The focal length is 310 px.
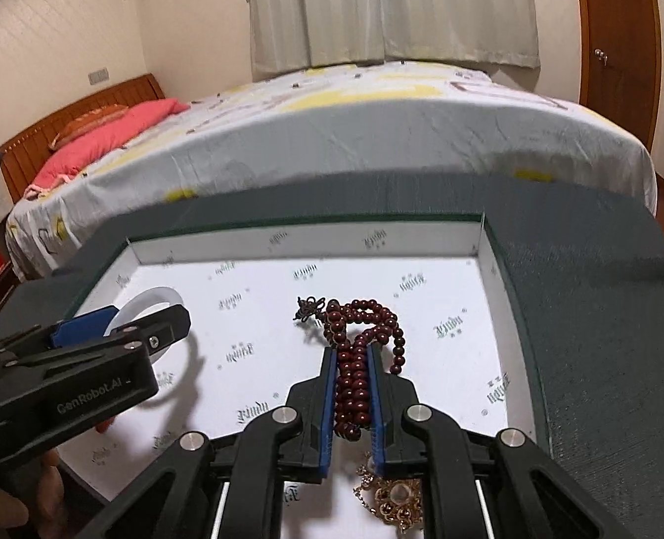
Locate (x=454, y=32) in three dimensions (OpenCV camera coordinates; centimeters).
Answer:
(61.7, -127.8, 114.2)

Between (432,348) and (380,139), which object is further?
(380,139)

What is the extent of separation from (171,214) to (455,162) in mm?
421

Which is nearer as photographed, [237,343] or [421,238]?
[237,343]

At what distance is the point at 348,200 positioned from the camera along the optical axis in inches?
13.11

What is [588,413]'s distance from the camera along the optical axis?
3.93 inches

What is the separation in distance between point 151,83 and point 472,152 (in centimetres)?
229.3

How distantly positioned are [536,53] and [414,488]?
201.1 cm

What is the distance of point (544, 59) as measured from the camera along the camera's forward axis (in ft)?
3.697

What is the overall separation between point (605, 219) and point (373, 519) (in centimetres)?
35.9

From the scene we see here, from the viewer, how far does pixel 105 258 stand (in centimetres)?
34.6

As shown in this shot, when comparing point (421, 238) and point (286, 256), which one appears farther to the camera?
point (286, 256)

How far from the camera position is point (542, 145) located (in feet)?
1.052

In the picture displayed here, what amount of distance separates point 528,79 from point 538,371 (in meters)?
1.960

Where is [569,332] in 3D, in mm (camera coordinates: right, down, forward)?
(142, 37, 138)

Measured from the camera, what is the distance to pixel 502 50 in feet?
3.744

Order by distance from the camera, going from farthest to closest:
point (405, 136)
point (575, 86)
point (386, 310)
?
point (575, 86) > point (405, 136) > point (386, 310)

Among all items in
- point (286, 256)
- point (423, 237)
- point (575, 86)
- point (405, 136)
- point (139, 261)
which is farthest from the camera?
point (575, 86)

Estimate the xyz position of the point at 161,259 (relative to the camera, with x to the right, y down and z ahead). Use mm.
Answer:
(-170, -11, 267)

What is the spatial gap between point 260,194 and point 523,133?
0.373 metres

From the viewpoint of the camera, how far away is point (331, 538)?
0.089 meters

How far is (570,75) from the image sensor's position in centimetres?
112.7

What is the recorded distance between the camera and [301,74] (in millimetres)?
1356
